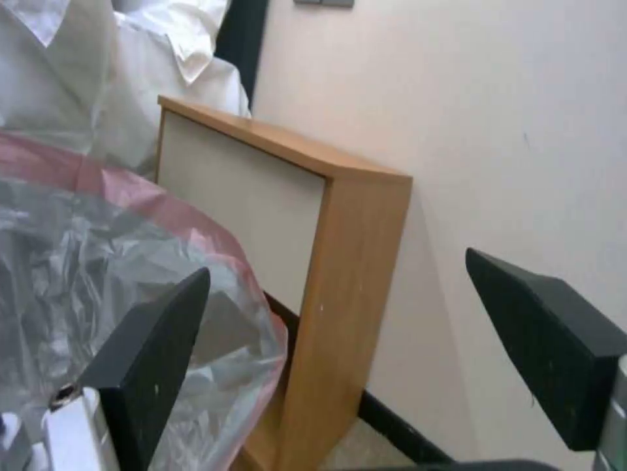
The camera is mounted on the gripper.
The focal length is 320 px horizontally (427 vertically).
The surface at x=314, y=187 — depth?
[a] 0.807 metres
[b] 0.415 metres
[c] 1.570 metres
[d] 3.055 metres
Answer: [b]
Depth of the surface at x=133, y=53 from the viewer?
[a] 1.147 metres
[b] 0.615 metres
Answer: [b]
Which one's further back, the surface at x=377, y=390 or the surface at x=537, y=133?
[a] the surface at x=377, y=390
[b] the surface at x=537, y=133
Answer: [a]
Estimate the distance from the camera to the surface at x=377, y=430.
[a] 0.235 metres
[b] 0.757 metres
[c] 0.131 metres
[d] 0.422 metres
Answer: [b]
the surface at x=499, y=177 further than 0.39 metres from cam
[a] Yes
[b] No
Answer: [a]
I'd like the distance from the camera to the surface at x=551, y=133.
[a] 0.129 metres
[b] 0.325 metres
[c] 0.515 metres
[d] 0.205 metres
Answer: [c]
